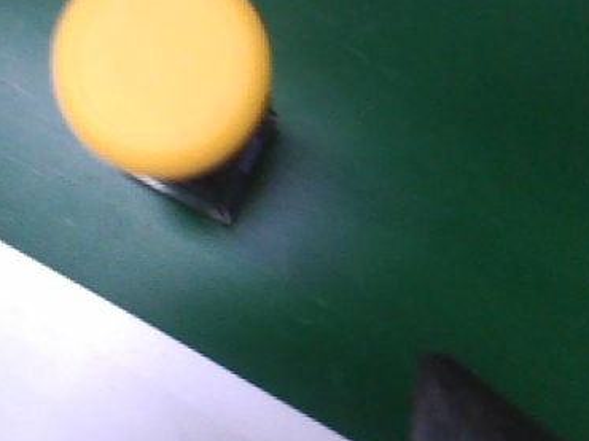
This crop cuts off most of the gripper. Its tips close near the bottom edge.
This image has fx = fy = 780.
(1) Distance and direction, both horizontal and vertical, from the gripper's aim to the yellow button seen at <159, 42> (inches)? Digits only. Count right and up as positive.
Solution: (-0.3, +2.1)
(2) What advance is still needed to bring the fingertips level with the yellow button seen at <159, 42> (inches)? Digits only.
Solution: 0.6
